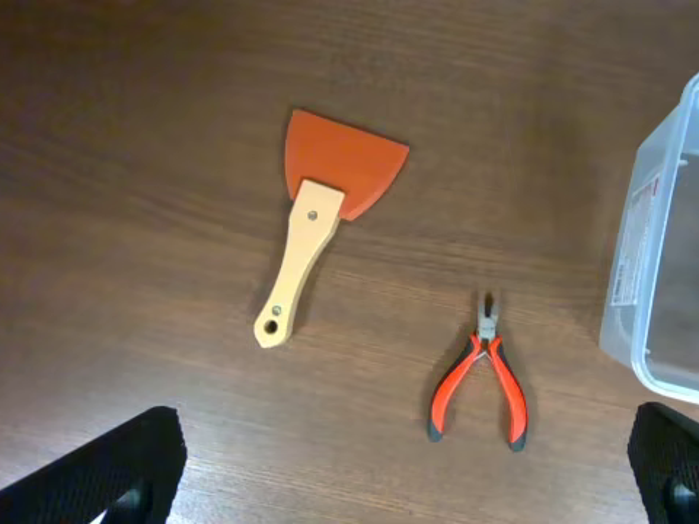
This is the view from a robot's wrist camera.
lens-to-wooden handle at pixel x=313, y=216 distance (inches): 14
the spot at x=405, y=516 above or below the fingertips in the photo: below
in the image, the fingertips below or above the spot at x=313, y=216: below
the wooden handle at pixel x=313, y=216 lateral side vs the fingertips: left
